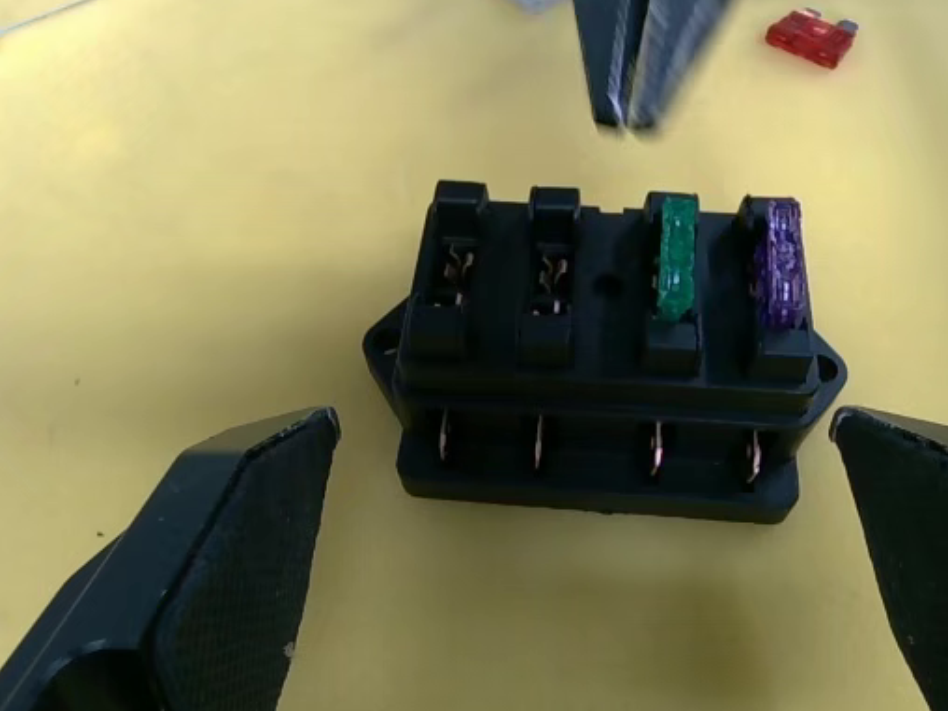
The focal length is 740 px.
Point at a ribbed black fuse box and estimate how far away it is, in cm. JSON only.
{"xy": [601, 353], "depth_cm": 10.4}
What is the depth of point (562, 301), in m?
0.109
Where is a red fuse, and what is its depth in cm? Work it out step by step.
Position in the image: (810, 36)
Edge pixels: (781, 20), (848, 49)
Size in the image = √((848 - 781)² + (49 - 20)²) = 73 px
Real size ≈ 1.7 cm
Depth = focal length × real size / size in the image = 740 × 1.7 / 73 = 17.2 cm
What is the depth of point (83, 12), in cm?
19.2
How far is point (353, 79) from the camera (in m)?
0.173
